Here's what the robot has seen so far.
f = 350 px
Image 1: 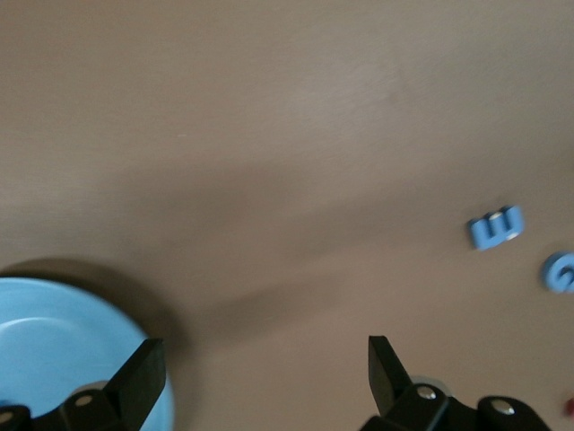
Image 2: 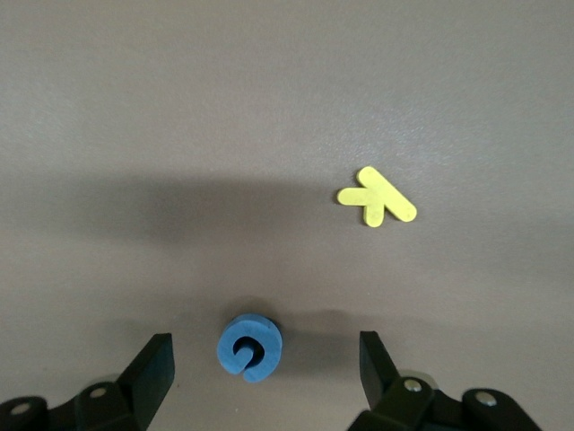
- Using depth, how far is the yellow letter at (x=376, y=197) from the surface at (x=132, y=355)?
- 14.9 centimetres.
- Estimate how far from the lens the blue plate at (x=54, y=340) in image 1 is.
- 25.2 centimetres.
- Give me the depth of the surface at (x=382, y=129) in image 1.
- 24.7 centimetres.
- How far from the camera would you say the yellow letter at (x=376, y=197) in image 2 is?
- 16.1 centimetres.
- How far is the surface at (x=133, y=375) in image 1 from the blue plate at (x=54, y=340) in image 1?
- 18.2 centimetres.
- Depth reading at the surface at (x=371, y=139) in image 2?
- 16.5 centimetres.
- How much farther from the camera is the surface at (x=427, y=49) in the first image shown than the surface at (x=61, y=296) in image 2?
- 6.1 centimetres.
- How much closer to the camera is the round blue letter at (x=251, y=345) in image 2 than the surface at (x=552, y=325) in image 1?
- 11.6 centimetres.
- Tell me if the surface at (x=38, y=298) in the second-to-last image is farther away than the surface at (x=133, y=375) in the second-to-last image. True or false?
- True.
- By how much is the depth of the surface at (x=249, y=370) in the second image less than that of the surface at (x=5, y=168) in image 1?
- 6.0 centimetres.
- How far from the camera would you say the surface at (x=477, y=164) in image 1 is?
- 25.7 centimetres.
